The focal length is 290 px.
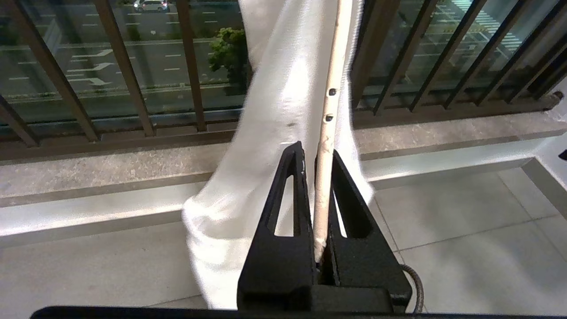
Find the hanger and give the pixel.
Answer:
[326,146]

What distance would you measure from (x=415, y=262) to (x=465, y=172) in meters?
0.473

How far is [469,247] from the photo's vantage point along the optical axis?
39.27 inches

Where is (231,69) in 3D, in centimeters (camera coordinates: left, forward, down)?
(12.0, 67.5, -22.1)

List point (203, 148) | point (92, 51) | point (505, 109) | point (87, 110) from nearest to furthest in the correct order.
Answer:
point (92, 51), point (87, 110), point (203, 148), point (505, 109)

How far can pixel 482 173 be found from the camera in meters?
1.206

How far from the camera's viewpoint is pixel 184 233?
938mm

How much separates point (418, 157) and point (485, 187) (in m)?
0.407

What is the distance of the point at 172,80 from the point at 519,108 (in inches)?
45.31

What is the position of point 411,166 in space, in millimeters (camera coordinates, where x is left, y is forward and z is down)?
(-471, 1045, 12)

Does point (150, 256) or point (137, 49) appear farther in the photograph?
point (150, 256)

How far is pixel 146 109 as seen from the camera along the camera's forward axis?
2.209 ft

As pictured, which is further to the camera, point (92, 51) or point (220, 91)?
point (220, 91)

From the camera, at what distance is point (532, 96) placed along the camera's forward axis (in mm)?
1015

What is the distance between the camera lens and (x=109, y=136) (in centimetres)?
72.0

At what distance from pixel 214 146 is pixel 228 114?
0.322 ft

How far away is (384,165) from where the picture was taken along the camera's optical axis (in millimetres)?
988

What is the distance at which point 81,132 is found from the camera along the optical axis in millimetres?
703
